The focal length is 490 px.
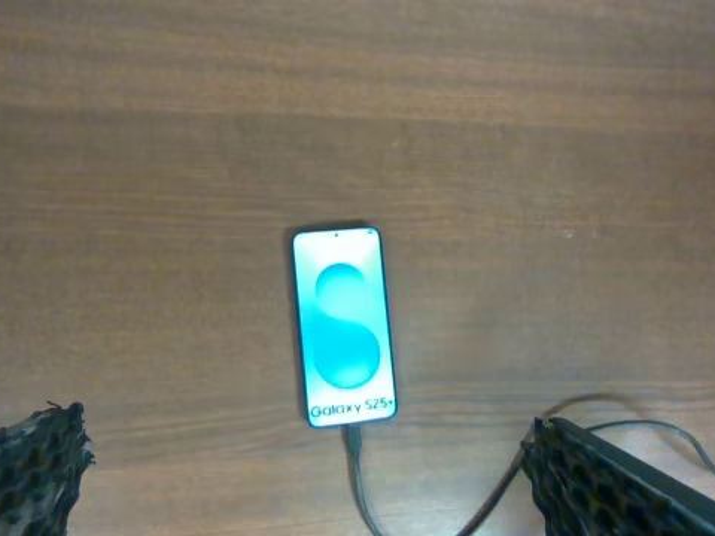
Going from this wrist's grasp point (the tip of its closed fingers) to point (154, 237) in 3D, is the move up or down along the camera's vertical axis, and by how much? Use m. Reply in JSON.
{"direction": "up", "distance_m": 0.058}

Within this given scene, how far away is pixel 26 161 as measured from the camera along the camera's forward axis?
1.139 feet

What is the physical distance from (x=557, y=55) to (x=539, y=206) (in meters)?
0.149

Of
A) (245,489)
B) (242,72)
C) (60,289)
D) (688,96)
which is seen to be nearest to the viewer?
(60,289)

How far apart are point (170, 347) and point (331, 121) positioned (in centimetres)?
23.0

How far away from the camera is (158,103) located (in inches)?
14.84

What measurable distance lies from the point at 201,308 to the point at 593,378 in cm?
35.7

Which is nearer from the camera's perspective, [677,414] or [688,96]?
[677,414]

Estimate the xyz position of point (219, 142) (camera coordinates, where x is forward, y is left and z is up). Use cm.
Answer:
(38.8, 11.3, 10.3)

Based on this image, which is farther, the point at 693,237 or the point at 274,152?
the point at 693,237

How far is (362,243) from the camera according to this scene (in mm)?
402

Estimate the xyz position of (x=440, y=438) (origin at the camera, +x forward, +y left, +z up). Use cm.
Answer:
(41.8, -6.9, -14.5)

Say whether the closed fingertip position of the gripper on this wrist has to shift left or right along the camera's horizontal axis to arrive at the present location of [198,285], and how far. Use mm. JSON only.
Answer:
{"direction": "left", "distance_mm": 117}

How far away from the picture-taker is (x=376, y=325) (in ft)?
1.319

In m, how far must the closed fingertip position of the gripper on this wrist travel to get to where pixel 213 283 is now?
0.303

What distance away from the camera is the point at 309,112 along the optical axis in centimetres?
41.0

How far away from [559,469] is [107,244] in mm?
356

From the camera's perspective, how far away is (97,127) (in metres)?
0.363

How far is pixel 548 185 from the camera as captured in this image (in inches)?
18.34

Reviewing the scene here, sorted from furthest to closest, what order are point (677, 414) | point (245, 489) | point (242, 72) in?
point (677, 414) > point (242, 72) > point (245, 489)

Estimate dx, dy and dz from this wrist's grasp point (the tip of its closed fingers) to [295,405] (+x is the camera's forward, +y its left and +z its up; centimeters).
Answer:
(29.3, 4.1, -7.7)

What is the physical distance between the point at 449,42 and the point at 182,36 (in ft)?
0.776

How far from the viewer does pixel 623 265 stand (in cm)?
48.0

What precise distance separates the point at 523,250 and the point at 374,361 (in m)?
0.173

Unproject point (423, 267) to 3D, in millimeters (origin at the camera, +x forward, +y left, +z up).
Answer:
(426, -56, 1)

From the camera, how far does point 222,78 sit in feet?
1.287

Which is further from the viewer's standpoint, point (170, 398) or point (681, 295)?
point (681, 295)
